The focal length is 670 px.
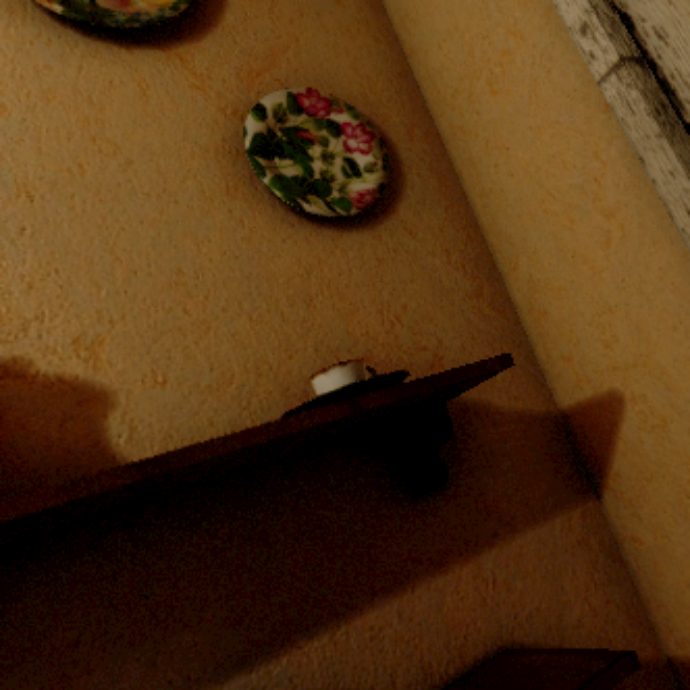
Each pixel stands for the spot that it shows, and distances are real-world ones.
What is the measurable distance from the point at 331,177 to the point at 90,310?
50cm

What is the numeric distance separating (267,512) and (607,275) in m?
0.68

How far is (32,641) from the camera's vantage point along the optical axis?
91 cm

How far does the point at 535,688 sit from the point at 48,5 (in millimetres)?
1289

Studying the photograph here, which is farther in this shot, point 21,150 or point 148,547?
point 21,150

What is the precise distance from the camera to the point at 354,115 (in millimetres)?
1325

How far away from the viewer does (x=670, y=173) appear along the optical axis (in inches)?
36.1

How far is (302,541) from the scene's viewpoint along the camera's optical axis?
3.47 ft

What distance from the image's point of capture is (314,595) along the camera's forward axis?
1.04 metres

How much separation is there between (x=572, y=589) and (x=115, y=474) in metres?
0.83

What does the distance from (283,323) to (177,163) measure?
0.34 metres

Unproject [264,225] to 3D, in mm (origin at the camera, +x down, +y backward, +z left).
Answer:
(-224, -1204, 141)

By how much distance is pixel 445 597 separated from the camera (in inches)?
43.7

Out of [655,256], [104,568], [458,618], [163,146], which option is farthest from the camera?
[163,146]

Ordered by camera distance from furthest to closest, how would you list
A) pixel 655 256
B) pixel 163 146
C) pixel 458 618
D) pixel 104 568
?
pixel 163 146, pixel 458 618, pixel 655 256, pixel 104 568

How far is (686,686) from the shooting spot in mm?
1195

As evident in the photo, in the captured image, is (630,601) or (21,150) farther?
(630,601)

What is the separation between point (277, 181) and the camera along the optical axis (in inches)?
47.7

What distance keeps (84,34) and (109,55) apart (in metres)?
0.06

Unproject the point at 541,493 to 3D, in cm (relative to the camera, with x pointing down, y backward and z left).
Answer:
(26, -124, -36)

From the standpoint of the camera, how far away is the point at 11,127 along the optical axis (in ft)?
3.58

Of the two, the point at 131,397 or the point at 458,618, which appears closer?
the point at 131,397

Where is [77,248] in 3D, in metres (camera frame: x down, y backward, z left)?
(-0.16, -1.07, 0.41)
